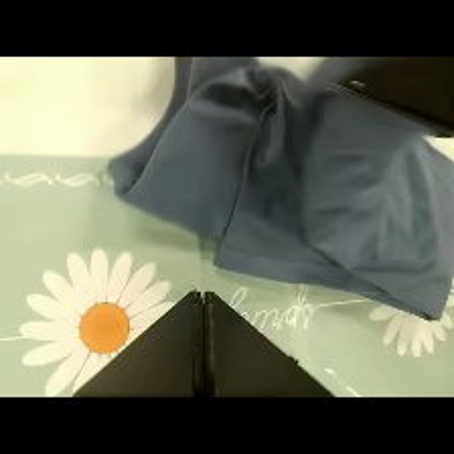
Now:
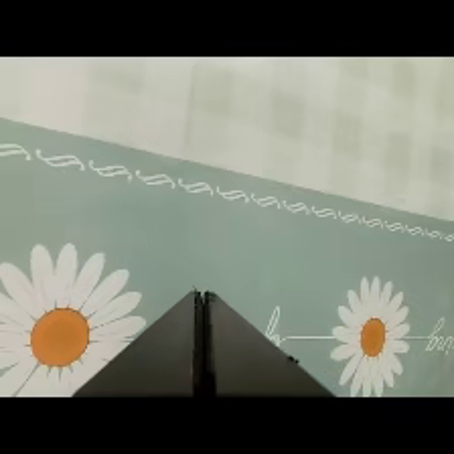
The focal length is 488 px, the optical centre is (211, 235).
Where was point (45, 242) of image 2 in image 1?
[77, 249]
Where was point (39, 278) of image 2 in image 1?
[78, 281]
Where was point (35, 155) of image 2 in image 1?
[53, 179]
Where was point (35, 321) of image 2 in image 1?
[80, 317]
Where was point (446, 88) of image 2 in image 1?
out of view
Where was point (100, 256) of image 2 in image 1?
[127, 254]
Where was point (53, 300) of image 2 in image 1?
[93, 298]
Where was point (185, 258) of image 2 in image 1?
[205, 244]
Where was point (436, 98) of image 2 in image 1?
out of view
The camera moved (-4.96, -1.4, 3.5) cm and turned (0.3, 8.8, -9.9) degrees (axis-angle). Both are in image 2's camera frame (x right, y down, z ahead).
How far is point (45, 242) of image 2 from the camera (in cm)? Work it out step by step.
Same point in image 1: (77, 249)
Lens distortion: small
With the camera's turn undone = (77, 249) rotated by (-0.3, -8.8, 9.9) degrees = (-8, 221)
Disparity in x = -8 − 45 = -53 px
Pixels from centre = -8 − 211 = -219 px
Depth = (focal length × move right − pixels from centre × move ahead) ÷ disparity = (488 × (-4.96) − (-219) × 3.5) ÷ (-53) = (-2420.48 − (-766.5)) ÷ (-53) = -1653.98 ÷ (-53) = 31.2 cm
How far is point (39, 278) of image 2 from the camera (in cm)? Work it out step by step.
Same point in image 1: (78, 281)
Lens distortion: small
With the camera's turn undone = (78, 281) rotated by (-0.3, -8.8, 9.9) degrees = (-13, 255)
Disparity in x = -13 − 39 = -52 px
Pixels from centre = -13 − 211 = -224 px
Depth = (focal length × move right − pixels from centre × move ahead) ÷ disparity = (488 × (-4.96) − (-224) × 3.5) ÷ (-52) = (-2420.48 − (-784)) ÷ (-52) = -1636.48 ÷ (-52) = 31.5 cm
